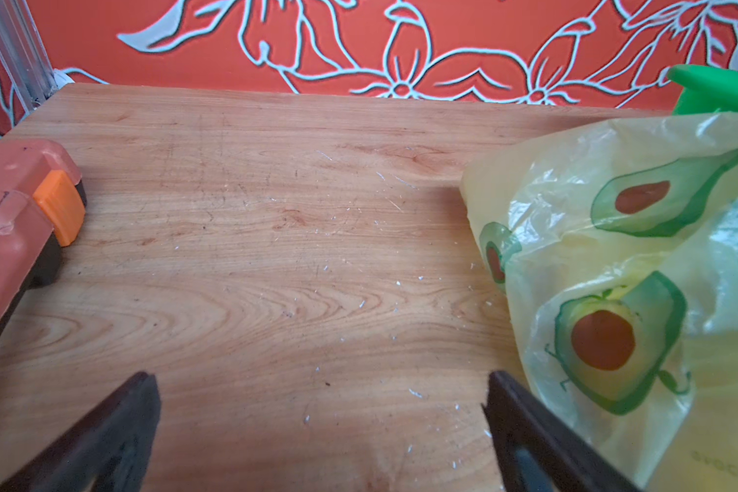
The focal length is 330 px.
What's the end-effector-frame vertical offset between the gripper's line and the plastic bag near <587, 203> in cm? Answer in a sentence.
In the end effector frame, the vertical misalignment between the approach axis and the plastic bag near <587, 203> is 0.7 centimeters up.
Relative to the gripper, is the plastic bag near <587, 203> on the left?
No.
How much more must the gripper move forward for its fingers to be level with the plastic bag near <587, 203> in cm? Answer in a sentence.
Ignoring sideways offset, the plastic bag near <587, 203> is ahead of the fingertips along the tool axis by 9.5 centimeters.
